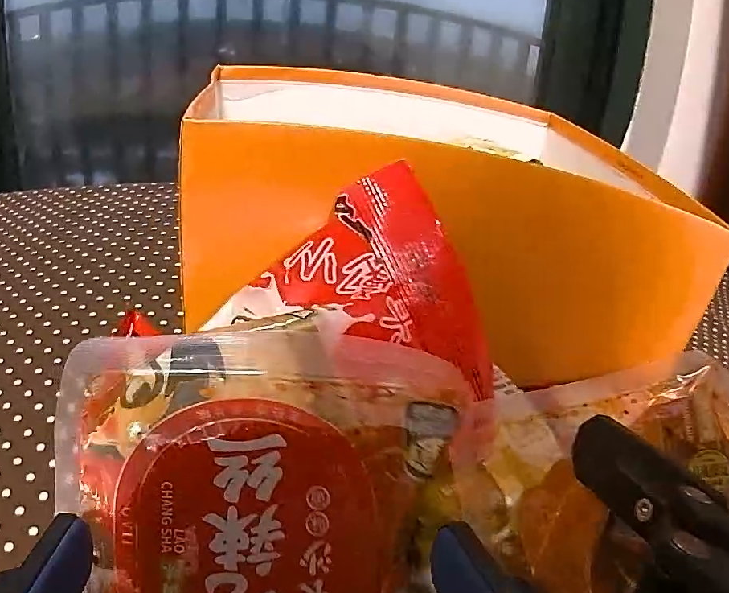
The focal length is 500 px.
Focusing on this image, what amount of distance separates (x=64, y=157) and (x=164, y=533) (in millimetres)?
632

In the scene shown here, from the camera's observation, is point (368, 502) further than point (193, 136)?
No

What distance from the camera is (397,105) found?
0.384 metres

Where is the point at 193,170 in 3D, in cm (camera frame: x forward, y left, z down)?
(15.9, 5.6, -4.5)

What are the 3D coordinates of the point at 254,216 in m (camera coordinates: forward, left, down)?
(0.173, 0.038, -0.029)

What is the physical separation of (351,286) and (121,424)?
0.254 feet

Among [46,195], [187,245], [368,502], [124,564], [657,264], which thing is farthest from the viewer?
[46,195]

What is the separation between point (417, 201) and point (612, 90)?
569mm

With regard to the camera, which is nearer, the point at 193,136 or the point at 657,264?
the point at 193,136

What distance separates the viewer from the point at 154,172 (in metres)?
0.608

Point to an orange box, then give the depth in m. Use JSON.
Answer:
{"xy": [537, 263], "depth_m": 0.203}

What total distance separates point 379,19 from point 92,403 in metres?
0.595

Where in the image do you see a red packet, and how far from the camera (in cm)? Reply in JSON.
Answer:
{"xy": [384, 279], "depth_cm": 15.2}

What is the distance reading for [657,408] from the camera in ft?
0.454

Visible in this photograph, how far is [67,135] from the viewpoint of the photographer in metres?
0.547

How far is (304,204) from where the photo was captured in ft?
0.569

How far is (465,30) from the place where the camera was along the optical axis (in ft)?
1.899

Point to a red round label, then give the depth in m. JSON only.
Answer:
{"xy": [255, 512], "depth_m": 0.104}

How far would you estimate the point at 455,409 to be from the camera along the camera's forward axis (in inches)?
5.32

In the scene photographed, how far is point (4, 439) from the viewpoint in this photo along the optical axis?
0.519 feet
